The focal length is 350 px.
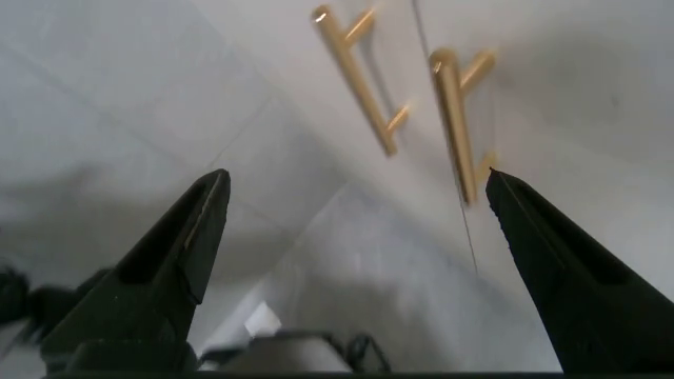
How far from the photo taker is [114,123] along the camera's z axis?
559mm

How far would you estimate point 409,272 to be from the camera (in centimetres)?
90.4

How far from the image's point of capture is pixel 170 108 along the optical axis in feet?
1.960

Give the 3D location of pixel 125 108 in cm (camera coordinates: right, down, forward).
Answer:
(-33.9, -12.9, 55.7)

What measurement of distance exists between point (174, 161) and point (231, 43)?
0.244 metres

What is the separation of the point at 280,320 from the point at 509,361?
614mm

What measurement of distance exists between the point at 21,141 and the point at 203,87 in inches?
10.76

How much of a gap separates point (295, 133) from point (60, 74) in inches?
16.81

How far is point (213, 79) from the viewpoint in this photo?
61.0cm

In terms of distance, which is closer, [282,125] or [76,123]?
[76,123]

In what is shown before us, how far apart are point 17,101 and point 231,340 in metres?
0.824

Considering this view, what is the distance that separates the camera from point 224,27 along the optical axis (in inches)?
20.76

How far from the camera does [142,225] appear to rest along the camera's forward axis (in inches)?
27.24

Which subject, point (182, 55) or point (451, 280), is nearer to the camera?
point (182, 55)

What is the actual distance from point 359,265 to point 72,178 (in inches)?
27.15

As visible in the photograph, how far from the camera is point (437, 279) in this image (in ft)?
2.838

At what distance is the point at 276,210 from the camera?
35.27 inches

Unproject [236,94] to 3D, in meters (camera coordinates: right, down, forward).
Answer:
(-0.186, -0.178, 0.650)

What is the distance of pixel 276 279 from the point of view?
3.447 ft

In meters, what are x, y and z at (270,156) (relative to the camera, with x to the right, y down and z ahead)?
(-0.148, -0.073, 0.786)

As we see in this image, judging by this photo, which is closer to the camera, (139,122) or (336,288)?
(139,122)
